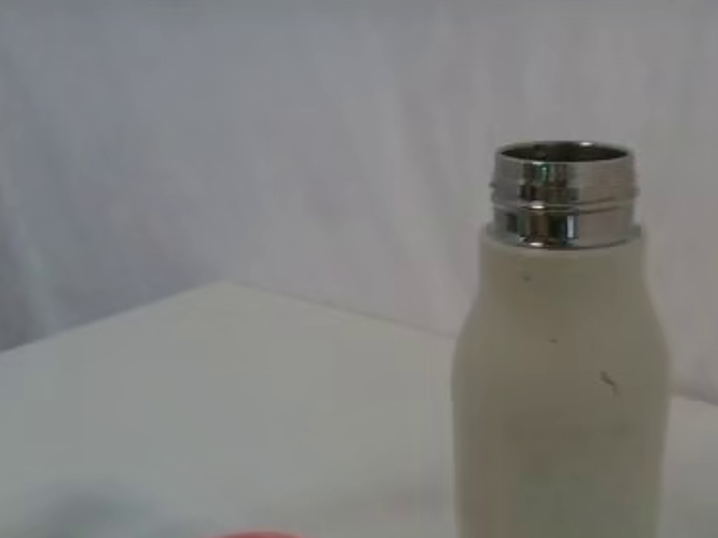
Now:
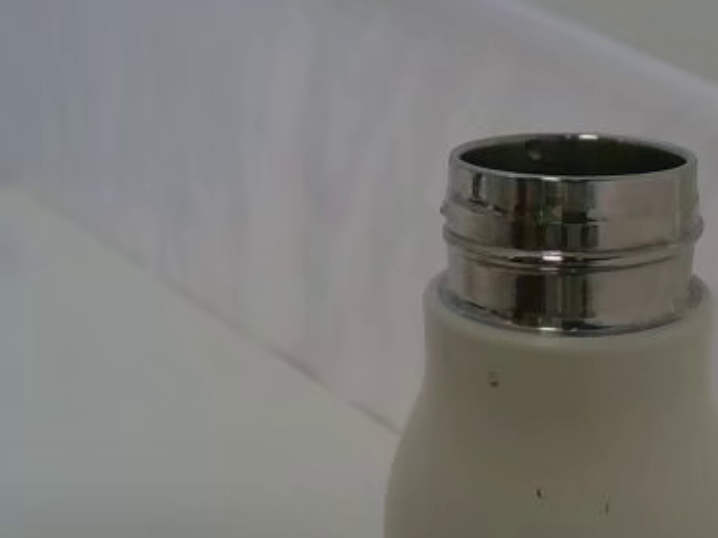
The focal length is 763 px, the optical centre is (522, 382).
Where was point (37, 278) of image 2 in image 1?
[259, 340]
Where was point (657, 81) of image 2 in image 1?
out of view
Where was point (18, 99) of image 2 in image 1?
[201, 208]
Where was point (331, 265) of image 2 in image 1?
[474, 245]
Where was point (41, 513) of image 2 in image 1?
[316, 501]
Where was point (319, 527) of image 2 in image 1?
hidden
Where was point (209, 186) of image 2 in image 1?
[358, 218]
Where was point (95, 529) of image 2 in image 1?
[357, 502]
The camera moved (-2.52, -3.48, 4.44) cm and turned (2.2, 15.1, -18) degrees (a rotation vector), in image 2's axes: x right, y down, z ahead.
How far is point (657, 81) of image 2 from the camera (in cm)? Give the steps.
Same point in image 1: out of view, so can't triangulate
Depth ~ 41.8 cm
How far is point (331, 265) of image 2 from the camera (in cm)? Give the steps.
Same point in image 1: (474, 245)
Lens distortion: small
With the camera's turn undone = (474, 245) rotated by (-2.2, -15.1, 18) degrees = (311, 229)
Disparity in y = 229 - 265 = -36 px
Pixels from centre = 229 - 382 = -153 px
Depth = (focal length * move down - pixels from centre * move ahead) / disparity = (763 * (-3.48) - (-153) * 4.44) / (-36) = (-2655.24 - (-679.32)) / (-36) = -1975.92 / (-36) = 54.9 cm
